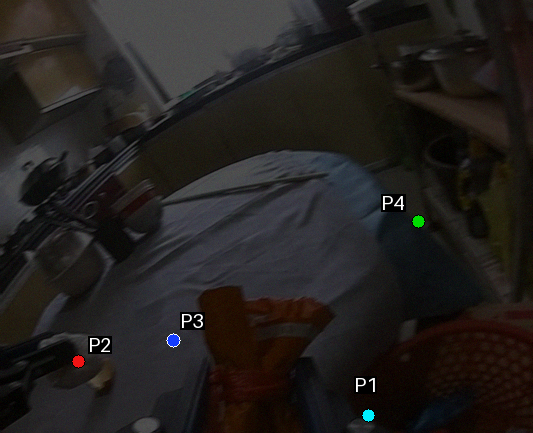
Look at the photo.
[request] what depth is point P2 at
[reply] 19.1 cm
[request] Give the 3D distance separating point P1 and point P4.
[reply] 115.0 cm
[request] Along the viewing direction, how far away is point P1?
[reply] 26.2 cm
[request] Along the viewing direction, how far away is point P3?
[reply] 37.9 cm
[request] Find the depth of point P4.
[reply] 126.3 cm
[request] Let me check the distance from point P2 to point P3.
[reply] 19.7 cm
